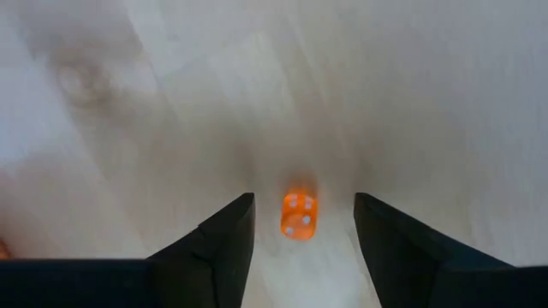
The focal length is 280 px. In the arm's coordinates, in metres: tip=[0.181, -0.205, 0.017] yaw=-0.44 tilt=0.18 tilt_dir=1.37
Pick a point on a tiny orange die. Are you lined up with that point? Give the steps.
Tiny orange die: at (298, 214)
Spot straight below the gripper: (302, 205)
Offset right in the picture ≈ -0.001 m
Offset up in the picture ≈ -0.002 m
Picture right, in the arm's axes = (cos(yaw), sin(yaw)) = (cos(-0.44), sin(-0.44)) = (0.905, -0.426)
Picture up, in the arm's axes = (-sin(yaw), cos(yaw)) = (0.426, 0.905)
Move = offset right * picture right + offset up * picture up = -0.001 * (0.905, -0.426) + (-0.002) * (0.426, 0.905) = (-0.002, -0.001) m
New position = tip + move = (0.181, -0.205) + (-0.002, -0.001) = (0.179, -0.206) m
Distance to move = sqrt((-0.002)^2 + (-0.001)^2) = 0.002 m
Lined up (within 0.02 m)? 0.002 < 0.02, so yes
